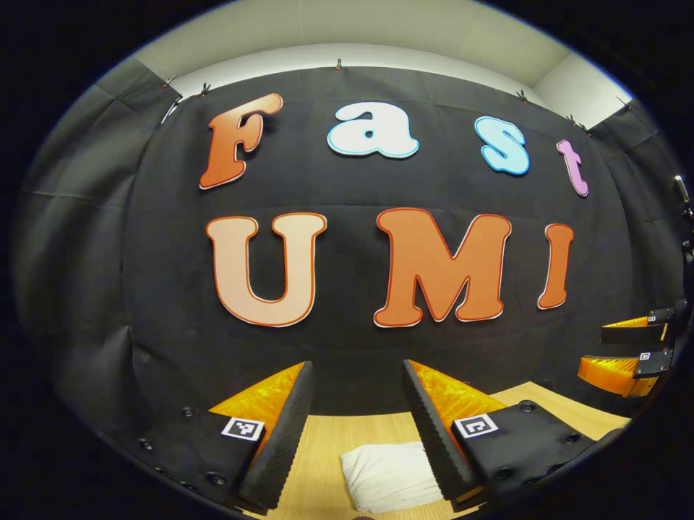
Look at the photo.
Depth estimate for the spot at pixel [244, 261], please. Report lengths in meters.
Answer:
~0.497 meters
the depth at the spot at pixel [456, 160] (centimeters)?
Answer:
~46.1 centimeters
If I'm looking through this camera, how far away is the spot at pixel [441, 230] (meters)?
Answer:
~0.464 meters
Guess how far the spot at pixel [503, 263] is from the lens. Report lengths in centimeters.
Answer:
~46.2 centimeters
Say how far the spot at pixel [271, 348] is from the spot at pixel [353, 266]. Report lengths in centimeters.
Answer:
~31.4 centimeters
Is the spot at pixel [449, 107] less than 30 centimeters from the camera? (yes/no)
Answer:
no
